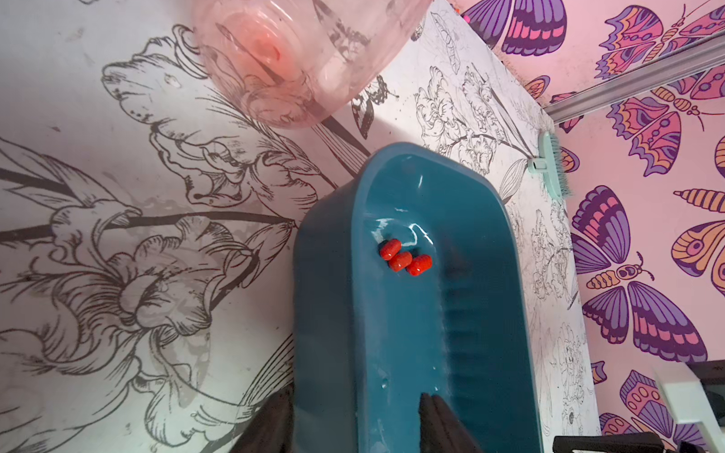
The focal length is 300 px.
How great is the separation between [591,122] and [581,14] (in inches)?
10.08

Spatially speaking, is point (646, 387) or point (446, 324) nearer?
point (446, 324)

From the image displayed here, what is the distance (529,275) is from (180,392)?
16.66 inches

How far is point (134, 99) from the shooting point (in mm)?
128

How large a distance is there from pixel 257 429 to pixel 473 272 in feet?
0.639

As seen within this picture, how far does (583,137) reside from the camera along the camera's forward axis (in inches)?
25.56

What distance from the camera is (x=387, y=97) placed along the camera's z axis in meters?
0.254

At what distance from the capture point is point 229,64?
0.160 metres

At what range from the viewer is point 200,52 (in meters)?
0.151

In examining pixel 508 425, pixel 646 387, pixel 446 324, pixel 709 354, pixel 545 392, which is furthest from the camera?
pixel 646 387

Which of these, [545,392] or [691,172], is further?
[691,172]

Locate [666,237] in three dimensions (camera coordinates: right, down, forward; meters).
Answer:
(0.547, 0.020, 0.555)

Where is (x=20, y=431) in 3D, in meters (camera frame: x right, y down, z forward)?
(-0.106, 0.060, 0.090)

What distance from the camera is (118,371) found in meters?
0.108

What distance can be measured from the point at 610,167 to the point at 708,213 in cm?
15.8

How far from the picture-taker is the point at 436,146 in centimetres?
29.6

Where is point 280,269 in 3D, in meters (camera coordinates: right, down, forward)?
(-0.044, 0.022, 0.160)

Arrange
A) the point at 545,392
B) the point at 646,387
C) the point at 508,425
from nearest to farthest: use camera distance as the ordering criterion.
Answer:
1. the point at 508,425
2. the point at 545,392
3. the point at 646,387

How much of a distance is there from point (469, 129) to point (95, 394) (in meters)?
0.370

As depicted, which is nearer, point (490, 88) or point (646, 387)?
point (490, 88)

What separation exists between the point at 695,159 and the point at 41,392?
826 millimetres

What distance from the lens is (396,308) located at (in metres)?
0.208

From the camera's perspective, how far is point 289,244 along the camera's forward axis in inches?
6.55
